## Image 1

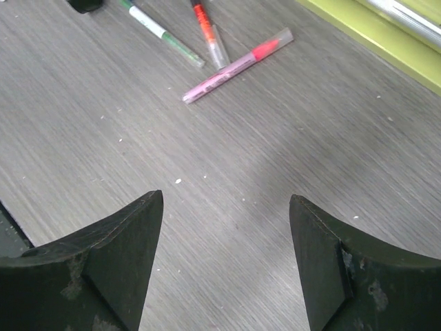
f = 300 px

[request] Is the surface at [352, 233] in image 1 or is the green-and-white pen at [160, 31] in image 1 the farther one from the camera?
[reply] The green-and-white pen at [160, 31] in image 1
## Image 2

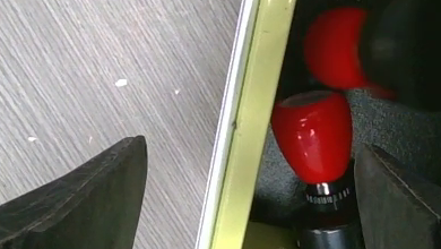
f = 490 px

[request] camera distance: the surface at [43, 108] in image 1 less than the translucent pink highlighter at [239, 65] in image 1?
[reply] No
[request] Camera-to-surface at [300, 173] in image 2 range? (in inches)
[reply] Approximately 8.6 inches
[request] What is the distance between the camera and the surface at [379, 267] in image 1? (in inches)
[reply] Approximately 2.4 inches
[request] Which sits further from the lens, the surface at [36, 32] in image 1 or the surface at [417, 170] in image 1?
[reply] The surface at [36, 32] in image 1
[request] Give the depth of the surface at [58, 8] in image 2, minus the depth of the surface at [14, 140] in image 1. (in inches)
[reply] -4.7 inches
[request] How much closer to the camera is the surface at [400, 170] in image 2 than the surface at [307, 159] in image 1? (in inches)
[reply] 6.3 inches
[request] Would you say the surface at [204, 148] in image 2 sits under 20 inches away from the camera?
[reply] Yes
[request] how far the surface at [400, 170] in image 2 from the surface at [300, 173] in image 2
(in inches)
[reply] Approximately 4.2 inches
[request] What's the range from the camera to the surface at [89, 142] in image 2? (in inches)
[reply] Approximately 10.8 inches
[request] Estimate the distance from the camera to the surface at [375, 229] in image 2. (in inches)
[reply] Approximately 4.8 inches
